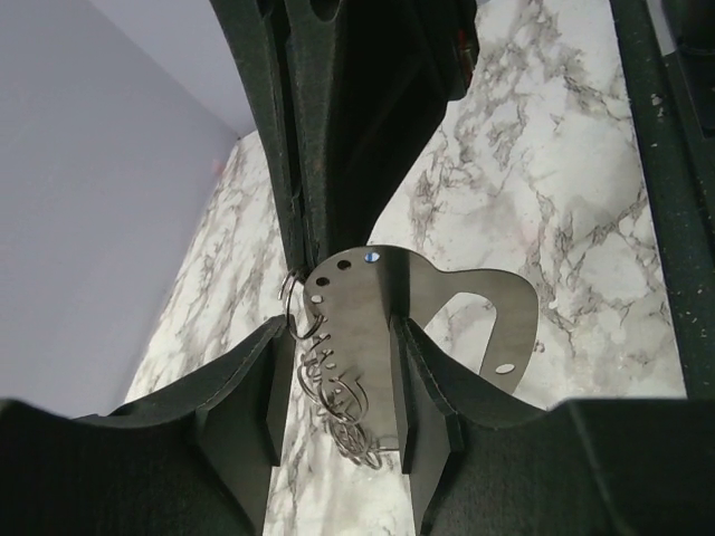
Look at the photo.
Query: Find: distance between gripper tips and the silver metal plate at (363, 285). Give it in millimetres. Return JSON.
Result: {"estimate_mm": 18}
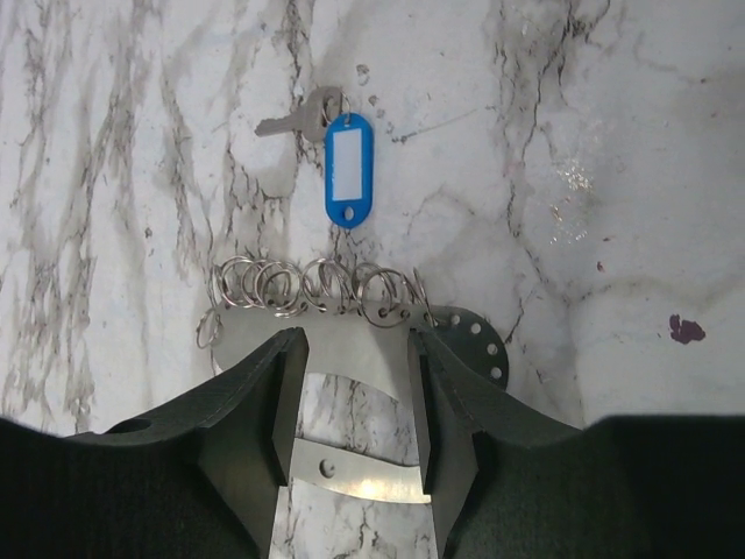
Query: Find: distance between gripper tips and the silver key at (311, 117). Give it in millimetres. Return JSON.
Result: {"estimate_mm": 115}
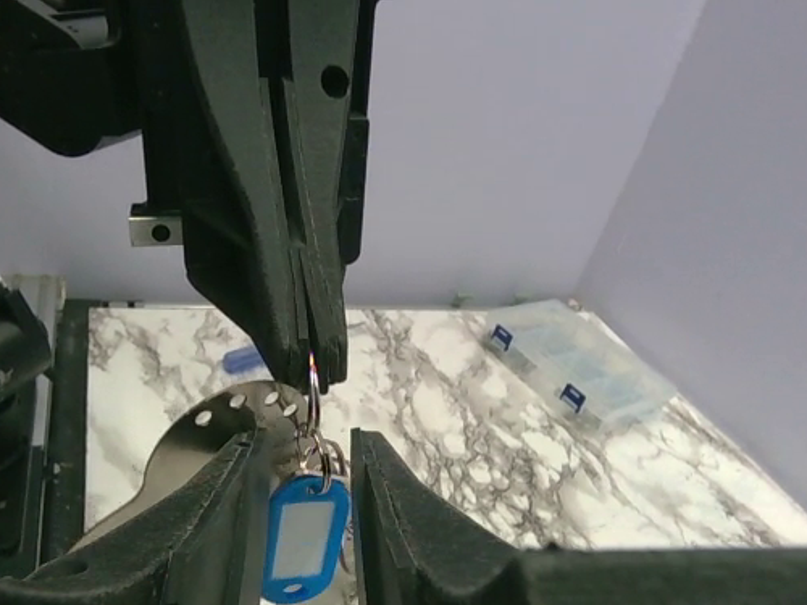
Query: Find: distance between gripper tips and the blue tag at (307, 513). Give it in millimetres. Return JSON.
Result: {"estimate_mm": 17}
